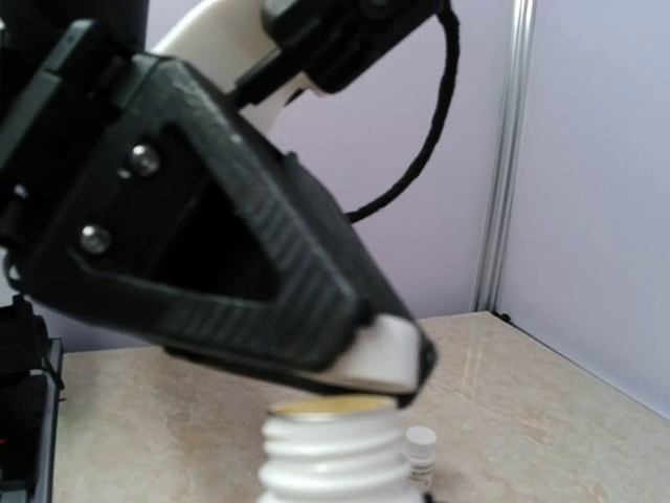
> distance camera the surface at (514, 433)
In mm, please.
About 580 mm.
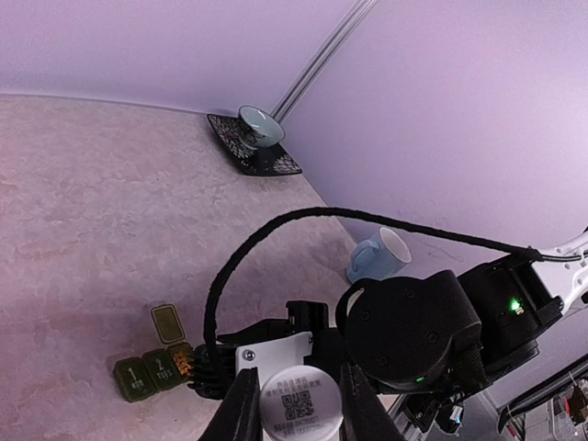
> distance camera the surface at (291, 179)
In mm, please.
About 756 mm.
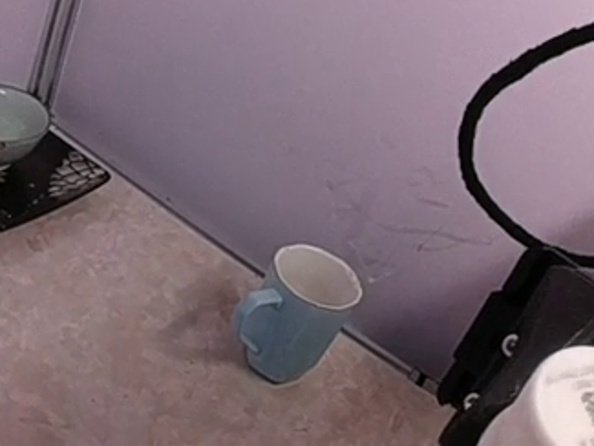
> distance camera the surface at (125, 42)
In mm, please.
About 806 mm.
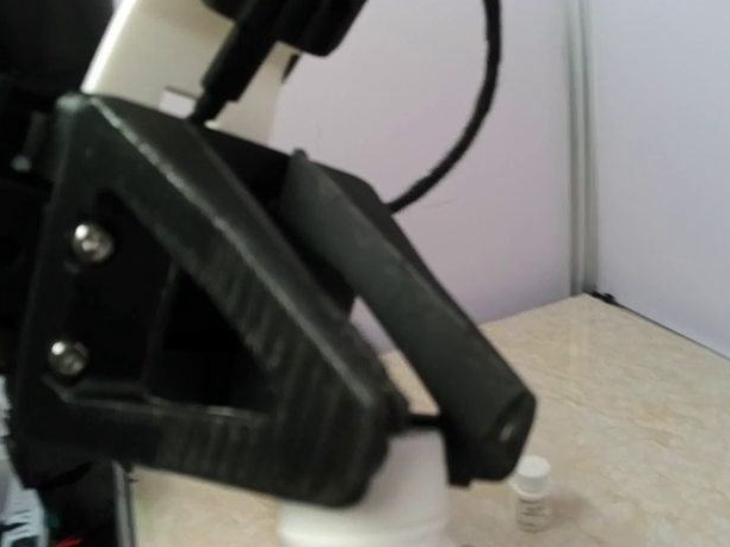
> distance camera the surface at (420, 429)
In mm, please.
About 88 mm.
